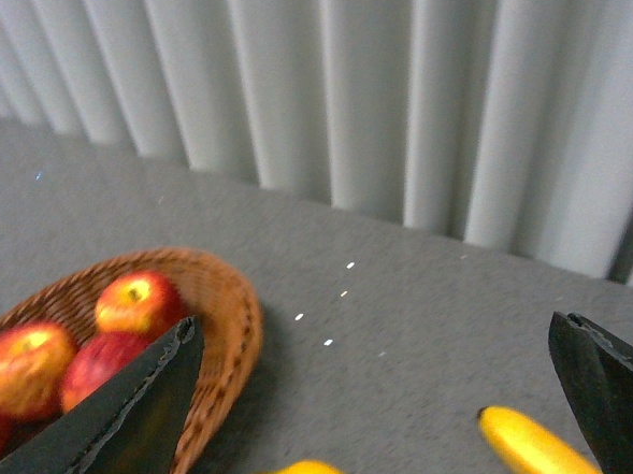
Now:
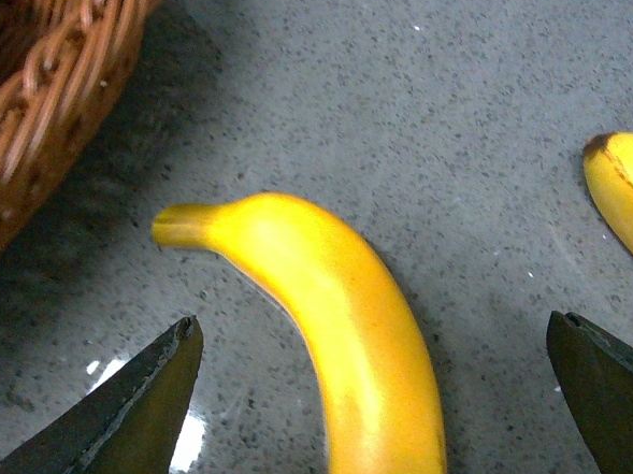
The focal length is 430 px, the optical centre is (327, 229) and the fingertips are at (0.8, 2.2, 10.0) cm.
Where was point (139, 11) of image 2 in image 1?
[246, 375]
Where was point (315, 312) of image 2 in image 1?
out of view
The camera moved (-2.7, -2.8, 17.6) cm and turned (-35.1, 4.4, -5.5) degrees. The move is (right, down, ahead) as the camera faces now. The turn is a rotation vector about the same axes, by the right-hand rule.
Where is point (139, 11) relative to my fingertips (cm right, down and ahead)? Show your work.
Match in image 1: (246, 375)
Lens distortion: too large to triangulate
Depth ≈ 13.1 cm
Right of the camera ≈ -5.8 cm
Down from the camera ≈ -6.8 cm
From the fingertips = (right, down, depth) − fingertips = (-5.8, -6.8, 13.1) − (0.8, 2.2, 10.0) = (-6.6, -9.0, 3.1) cm
Would the fingertips close on that exact spot? no
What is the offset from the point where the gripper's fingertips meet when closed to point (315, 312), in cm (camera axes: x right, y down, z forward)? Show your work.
Match in image 1: out of view, so can't triangulate
Depth ≈ 13.0 cm
Right of the camera = (x − centre x) × depth / focal length = (315 − 327) × 13.0 / 430 = -0.4 cm
Down from the camera = (y − centre y) × depth / focal length = (312 − 229) × 13.0 / 430 = 2.5 cm
From the fingertips = (right, down, depth) − fingertips = (-0.4, 2.5, 13.0) − (0.8, 2.2, 10.0) = (-1.2, 0.3, 3.0) cm
Would the fingertips close on that exact spot? no
